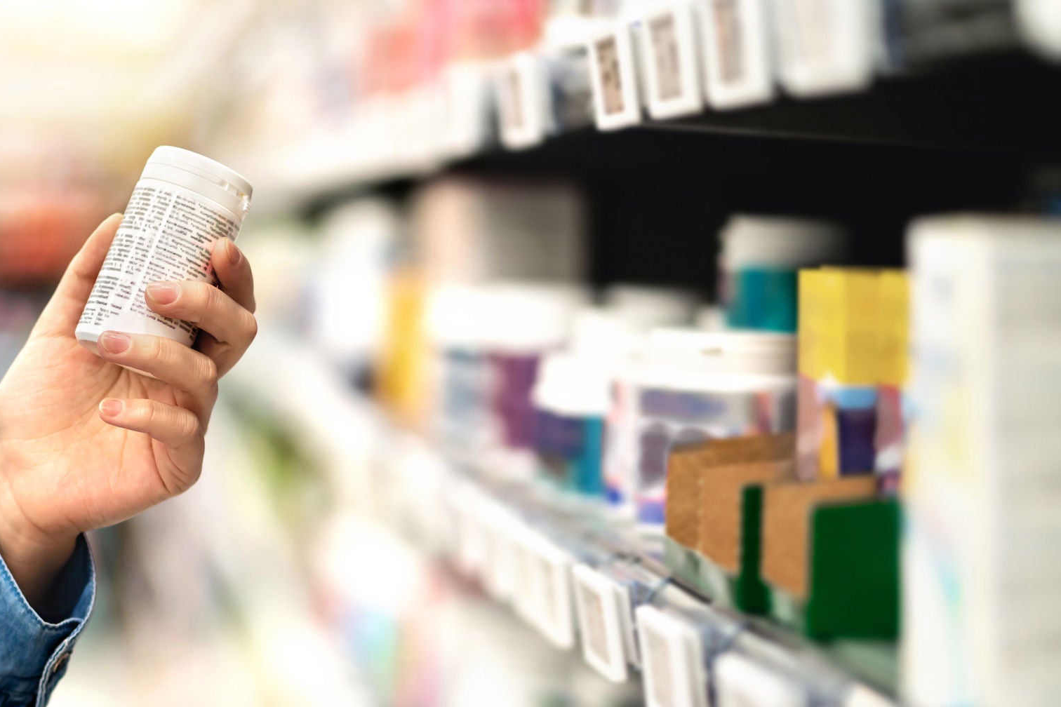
**whats closer to the camera the brown cardboard box seen at <695, 470> or the green box on shelf seen at <848, 574>**
green box on shelf

**300 centimetres — is the point at <558, 671> closer than that to the camera?**
Yes

**The point at <12, 494>: less than 300 centimetres from camera?**
Yes

**Of the point at <831, 303> and the point at <638, 515>, which sits deeper in the scene?**
point at <638, 515>

**If I drew a straight line from the green box on shelf seen at <848, 574> to the brown cardboard box seen at <695, 470>, how long would it be (centimeters)? Round it. Leave out the unit.**
14

